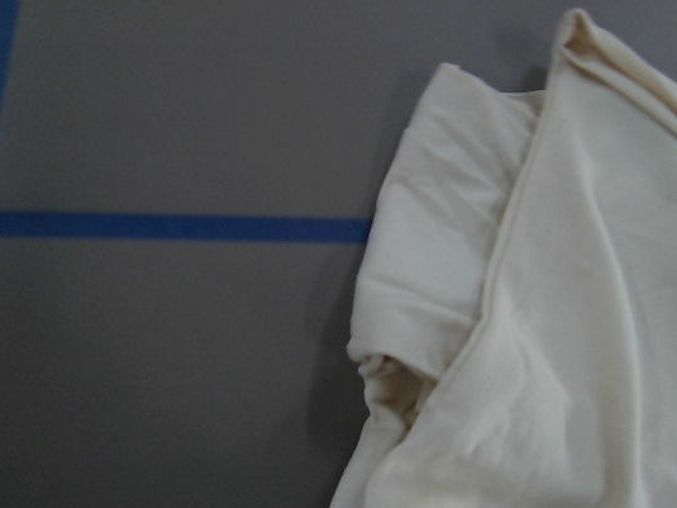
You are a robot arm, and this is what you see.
- point column 53, row 380 observed depth: 0.201 metres.
- point column 137, row 423 vs point column 304, row 146 closest: Point column 137, row 423.
- true distance point column 243, row 341 to point column 53, row 380: 0.066 metres.
